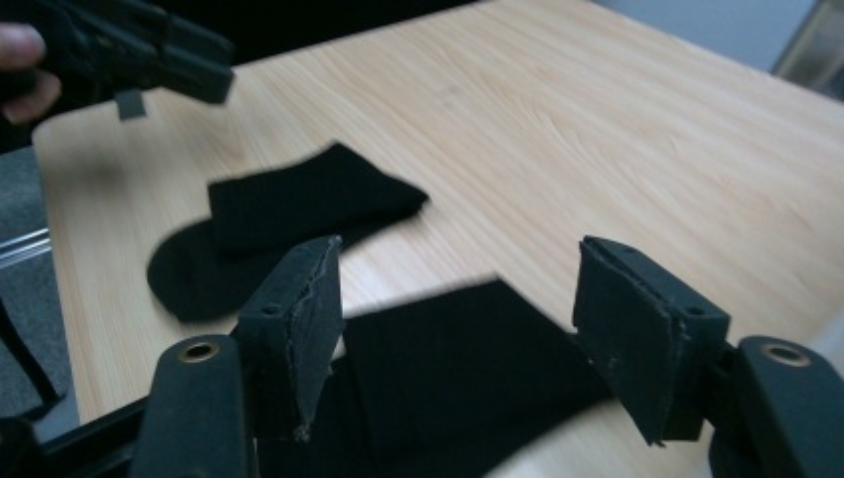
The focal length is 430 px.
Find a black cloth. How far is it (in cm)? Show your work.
Pixel: (327, 196)
Edges: (150, 286), (373, 167)
Size in the image = sqrt((373 - 150)^2 + (286 - 167)^2) = 253 px
Actual size: about 15.8 cm
Depth = focal length * actual size / size in the image = 430 * 15.8 / 253 = 26.9 cm
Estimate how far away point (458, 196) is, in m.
0.296
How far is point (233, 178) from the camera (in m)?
0.304
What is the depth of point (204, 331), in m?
0.225
